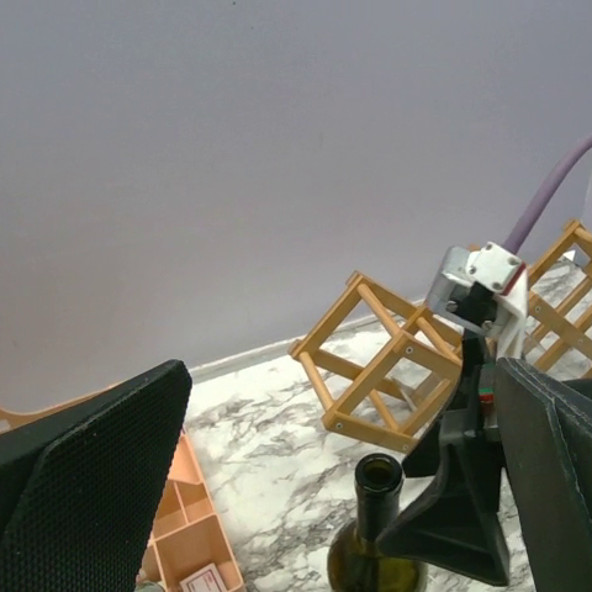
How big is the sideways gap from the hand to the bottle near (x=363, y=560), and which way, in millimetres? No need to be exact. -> Right 5mm.
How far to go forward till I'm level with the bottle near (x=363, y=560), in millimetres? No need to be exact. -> 16mm.
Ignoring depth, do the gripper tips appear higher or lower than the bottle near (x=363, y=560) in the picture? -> Higher.
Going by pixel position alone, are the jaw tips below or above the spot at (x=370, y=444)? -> Above.
